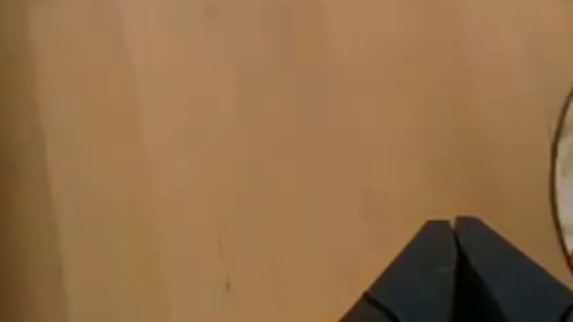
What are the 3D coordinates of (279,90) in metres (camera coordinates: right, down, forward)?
(-0.002, -0.029, 0.262)

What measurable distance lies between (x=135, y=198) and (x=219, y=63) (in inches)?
2.63

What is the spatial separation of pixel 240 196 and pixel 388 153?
63 mm

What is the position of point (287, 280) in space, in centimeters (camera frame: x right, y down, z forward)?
(0.1, 4.6, 25.1)

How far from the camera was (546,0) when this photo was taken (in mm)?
226

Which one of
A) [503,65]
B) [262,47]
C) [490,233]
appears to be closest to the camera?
[490,233]

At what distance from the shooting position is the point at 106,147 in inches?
11.40

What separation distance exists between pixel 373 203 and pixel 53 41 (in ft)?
0.552

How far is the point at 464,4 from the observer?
23.7 cm

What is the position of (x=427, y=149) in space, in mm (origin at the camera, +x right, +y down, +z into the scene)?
(54, -4, 237)

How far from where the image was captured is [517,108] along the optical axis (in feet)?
0.740

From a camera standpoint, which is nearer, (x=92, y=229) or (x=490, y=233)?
(x=490, y=233)

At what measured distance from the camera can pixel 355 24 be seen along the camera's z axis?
0.830 ft

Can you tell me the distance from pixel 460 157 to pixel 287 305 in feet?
0.289

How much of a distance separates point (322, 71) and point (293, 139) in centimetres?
3.0

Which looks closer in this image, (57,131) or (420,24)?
(420,24)

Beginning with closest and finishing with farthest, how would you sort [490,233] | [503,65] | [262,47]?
[490,233] → [503,65] → [262,47]

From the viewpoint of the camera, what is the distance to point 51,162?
11.77 inches

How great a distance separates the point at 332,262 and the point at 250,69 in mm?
87

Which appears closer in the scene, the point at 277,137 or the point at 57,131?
the point at 277,137

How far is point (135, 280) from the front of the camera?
276mm

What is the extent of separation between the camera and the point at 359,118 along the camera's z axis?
0.248 m

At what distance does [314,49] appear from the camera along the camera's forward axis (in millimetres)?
258
